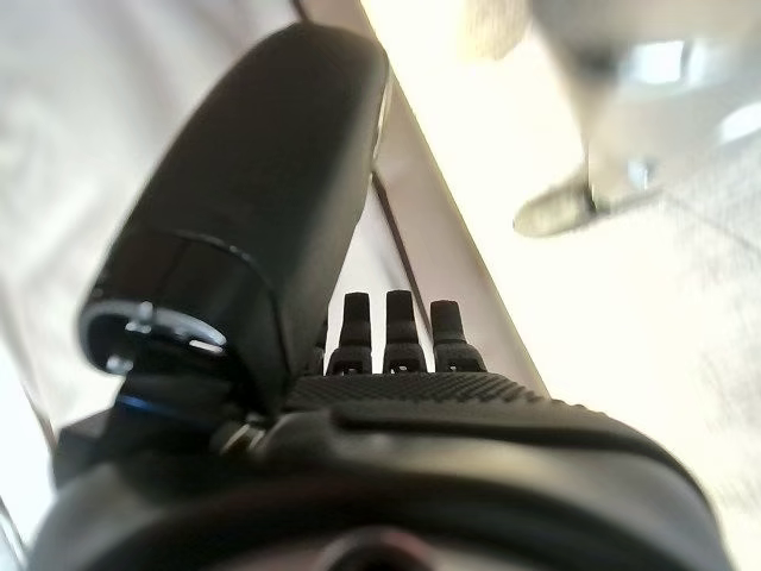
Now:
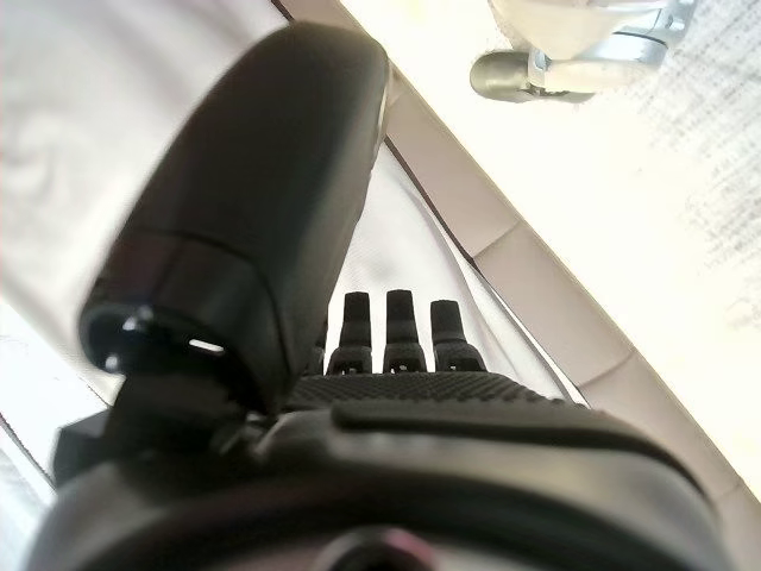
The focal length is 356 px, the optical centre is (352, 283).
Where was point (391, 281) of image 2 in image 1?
hidden
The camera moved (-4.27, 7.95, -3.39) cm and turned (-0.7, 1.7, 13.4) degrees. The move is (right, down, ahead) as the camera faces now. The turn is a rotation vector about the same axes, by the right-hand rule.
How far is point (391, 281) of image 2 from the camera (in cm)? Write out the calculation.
Match in image 1: hidden, so can't triangulate
Depth by eye: about 40.5 cm
